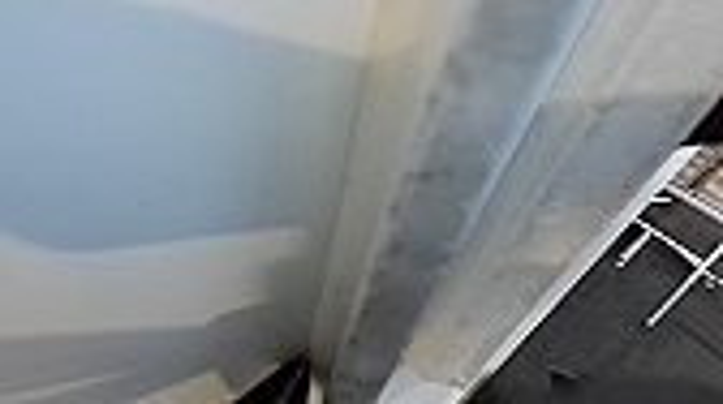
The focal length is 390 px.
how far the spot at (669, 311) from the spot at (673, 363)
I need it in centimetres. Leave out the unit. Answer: 25.5
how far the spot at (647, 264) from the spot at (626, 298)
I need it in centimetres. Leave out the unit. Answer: 30.6
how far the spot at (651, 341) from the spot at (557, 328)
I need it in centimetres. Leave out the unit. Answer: 36.1
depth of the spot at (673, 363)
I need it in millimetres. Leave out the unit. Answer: 1338
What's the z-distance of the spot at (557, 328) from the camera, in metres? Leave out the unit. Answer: 1.373
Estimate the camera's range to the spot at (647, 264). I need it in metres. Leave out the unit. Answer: 1.708
